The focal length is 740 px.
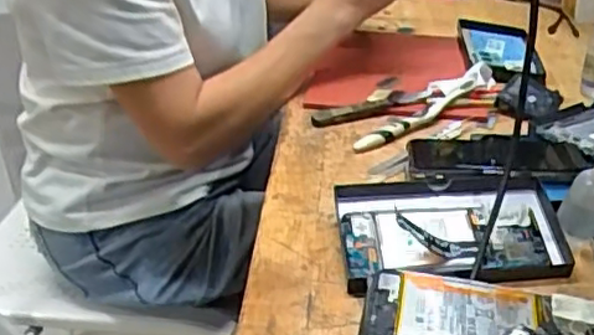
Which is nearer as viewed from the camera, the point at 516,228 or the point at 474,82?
the point at 516,228

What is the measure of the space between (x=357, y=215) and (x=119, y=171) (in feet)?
1.261

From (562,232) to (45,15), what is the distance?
489 mm

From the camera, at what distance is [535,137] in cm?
70.5

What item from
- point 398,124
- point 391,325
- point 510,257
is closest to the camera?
point 391,325

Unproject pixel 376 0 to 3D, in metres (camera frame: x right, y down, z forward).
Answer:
(0.088, -0.179, 0.810)

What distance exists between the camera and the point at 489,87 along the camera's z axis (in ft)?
2.661

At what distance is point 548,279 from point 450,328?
0.404 ft

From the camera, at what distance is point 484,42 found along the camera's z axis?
94.4 cm

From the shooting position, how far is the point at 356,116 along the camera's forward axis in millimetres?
764

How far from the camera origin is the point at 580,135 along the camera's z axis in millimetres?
691

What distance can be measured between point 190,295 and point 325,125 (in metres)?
0.273

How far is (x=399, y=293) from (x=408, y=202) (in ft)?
0.420

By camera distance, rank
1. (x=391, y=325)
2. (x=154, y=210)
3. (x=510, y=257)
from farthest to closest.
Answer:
(x=154, y=210), (x=510, y=257), (x=391, y=325)

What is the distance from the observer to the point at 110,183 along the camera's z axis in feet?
2.875

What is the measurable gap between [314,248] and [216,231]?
0.351 meters

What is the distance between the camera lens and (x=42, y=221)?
0.883m

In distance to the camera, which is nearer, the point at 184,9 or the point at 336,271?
the point at 336,271

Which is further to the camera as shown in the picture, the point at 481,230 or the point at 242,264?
the point at 242,264

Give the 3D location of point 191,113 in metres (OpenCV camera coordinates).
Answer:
(-0.098, -0.051, 0.763)

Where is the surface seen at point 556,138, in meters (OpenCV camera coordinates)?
(0.253, -0.030, 0.693)

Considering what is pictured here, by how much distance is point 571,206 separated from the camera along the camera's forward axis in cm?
54.7

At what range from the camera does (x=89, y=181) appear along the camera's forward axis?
2.877ft
